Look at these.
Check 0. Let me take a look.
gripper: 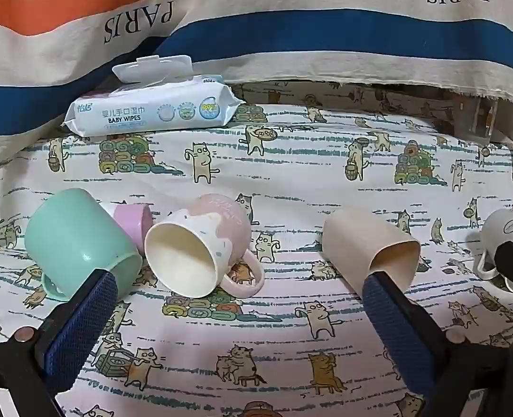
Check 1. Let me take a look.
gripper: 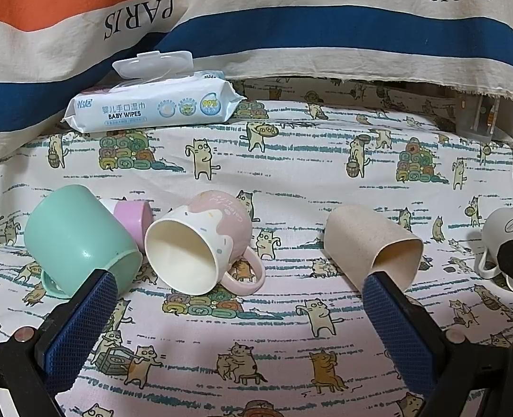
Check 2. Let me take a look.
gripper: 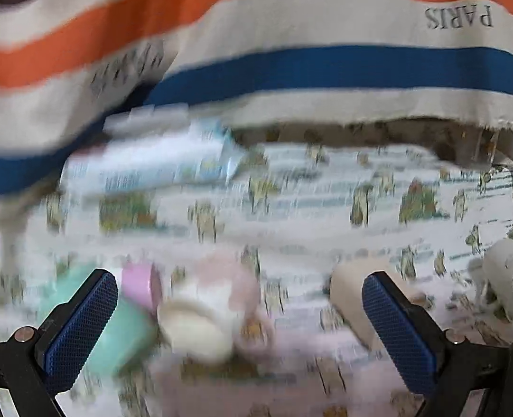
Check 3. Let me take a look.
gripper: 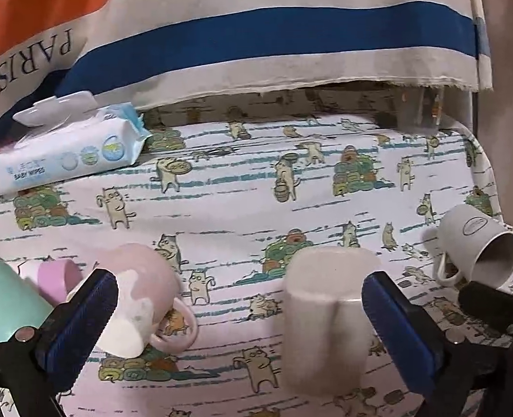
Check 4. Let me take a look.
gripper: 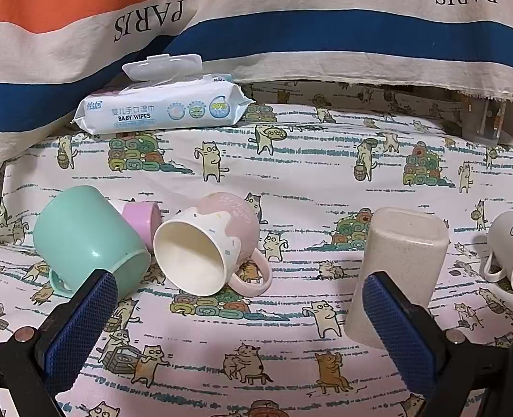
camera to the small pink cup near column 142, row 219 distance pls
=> I'd estimate 31.4 cm.
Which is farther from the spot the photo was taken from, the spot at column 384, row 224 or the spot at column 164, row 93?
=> The spot at column 164, row 93 is more distant.
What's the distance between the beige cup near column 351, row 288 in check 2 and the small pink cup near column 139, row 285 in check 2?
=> approx 23.6 cm
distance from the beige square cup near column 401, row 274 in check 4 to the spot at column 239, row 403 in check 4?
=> My estimate is 14.4 cm.
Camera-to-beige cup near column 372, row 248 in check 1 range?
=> Looks like 25.9 cm.
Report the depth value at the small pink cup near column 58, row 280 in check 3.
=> It's 25.2 cm away.
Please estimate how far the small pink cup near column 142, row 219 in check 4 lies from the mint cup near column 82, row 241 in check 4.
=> approx 10.2 cm
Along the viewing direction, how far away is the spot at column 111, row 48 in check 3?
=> The depth is 28.0 cm.
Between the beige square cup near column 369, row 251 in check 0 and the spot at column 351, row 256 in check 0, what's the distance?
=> Roughly 2.9 cm.
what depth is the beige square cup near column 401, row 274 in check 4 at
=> Estimated at 19.0 cm.
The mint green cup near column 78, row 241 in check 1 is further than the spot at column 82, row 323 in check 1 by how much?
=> Something like 13.4 cm.
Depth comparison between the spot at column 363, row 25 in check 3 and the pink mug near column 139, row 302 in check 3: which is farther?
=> The spot at column 363, row 25 in check 3, by depth.
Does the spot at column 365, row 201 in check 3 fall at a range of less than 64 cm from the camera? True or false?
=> true
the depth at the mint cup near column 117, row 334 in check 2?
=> That's 21.2 cm.
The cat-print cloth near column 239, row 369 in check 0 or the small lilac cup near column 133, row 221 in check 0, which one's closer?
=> The cat-print cloth is in front.
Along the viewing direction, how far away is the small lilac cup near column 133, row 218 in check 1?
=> Approximately 30.9 cm.
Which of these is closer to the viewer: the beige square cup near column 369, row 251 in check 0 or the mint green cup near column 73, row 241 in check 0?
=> The mint green cup is closest.
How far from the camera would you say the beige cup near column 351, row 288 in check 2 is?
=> I'd estimate 30.3 cm.
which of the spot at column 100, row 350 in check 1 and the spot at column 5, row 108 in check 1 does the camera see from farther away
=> It's the spot at column 5, row 108 in check 1.
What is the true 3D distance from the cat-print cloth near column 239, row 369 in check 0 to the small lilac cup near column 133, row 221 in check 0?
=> 20.0 cm
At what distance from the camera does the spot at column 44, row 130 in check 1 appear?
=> That's 30.8 cm.
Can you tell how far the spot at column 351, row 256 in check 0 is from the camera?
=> The camera is 28.8 cm from the spot at column 351, row 256 in check 0.
